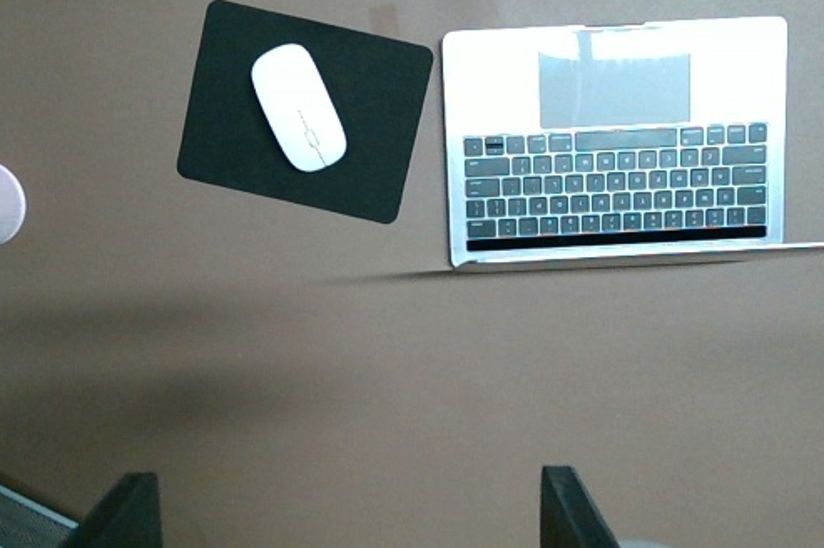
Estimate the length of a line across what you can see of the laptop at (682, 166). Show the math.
Real size ≈ 21.3 cm
Opposite edges: (676, 20), (687, 259)
Size in the image = √((687 − 676)² + (259 − 20)²) = 239 px
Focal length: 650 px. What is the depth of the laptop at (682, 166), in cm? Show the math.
Depth = focal length × real size ÷ size in the image = 650 × 21.3 ÷ 239 = 57.9 cm
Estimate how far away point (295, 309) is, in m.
0.607
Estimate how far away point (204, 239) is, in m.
0.601
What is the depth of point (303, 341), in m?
0.611
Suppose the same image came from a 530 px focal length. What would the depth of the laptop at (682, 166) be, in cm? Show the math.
Depth = focal length × real size ÷ size in the image = 530 × 21.3 ÷ 239 = 47.2 cm
